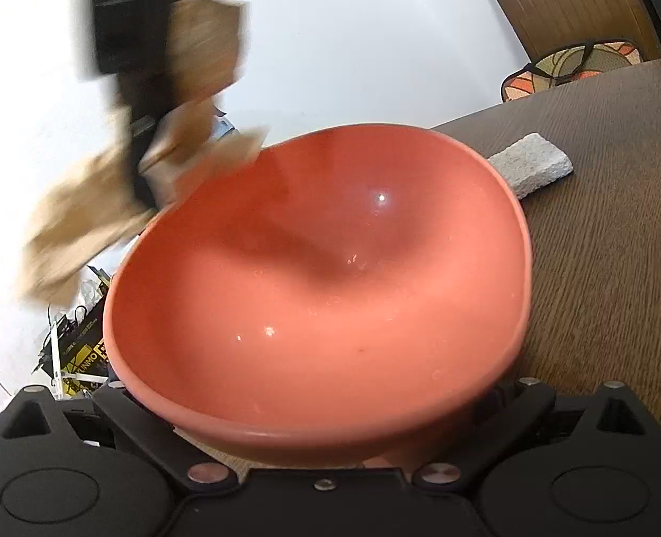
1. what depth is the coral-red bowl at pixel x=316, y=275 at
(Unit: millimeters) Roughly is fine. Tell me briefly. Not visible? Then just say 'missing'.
Roughly 180 millimeters.
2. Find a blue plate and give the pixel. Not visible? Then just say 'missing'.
missing
